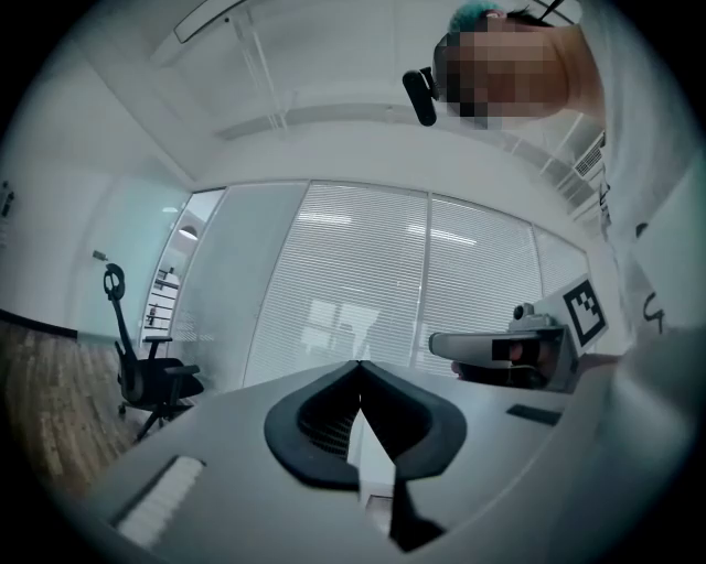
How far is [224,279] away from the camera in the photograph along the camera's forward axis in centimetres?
125.3

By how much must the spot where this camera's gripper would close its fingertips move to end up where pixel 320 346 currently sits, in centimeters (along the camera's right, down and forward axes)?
(-23.2, 38.0, 92.4)

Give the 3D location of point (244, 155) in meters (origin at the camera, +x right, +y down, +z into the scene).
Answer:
(-1.526, -1.729, 1.728)

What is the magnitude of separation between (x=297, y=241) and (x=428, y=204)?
1123mm

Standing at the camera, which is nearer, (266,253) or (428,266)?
(428,266)

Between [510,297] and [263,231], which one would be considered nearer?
[510,297]

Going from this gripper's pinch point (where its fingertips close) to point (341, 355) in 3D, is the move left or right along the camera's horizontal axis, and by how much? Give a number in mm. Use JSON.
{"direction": "left", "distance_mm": 93}

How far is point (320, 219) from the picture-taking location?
130.7cm

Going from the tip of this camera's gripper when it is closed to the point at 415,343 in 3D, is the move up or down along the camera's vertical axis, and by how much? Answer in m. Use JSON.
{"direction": "down", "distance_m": 0.344}

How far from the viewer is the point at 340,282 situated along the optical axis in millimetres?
1142

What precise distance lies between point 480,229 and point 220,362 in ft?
7.84

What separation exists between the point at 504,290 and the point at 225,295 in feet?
7.32

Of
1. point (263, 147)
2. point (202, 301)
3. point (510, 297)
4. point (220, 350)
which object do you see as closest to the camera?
point (510, 297)

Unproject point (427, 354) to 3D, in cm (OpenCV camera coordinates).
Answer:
(45.9, 46.7, 95.2)

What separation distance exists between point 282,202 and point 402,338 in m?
1.54

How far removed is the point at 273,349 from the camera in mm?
1051

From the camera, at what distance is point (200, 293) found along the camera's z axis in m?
1.25

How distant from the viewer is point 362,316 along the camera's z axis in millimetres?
1064

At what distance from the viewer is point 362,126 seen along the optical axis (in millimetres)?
1489

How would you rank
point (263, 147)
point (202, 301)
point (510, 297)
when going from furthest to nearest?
point (263, 147)
point (202, 301)
point (510, 297)

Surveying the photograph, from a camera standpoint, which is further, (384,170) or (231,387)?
(384,170)

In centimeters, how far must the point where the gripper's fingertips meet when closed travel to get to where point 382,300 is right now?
99.0

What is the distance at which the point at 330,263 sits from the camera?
118.7cm

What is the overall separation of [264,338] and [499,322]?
1.69 meters

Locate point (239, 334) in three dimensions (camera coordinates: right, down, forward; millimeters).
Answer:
(-885, 417, 1103)

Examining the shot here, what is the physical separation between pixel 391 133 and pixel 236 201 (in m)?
1.80

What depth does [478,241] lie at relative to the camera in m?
1.12
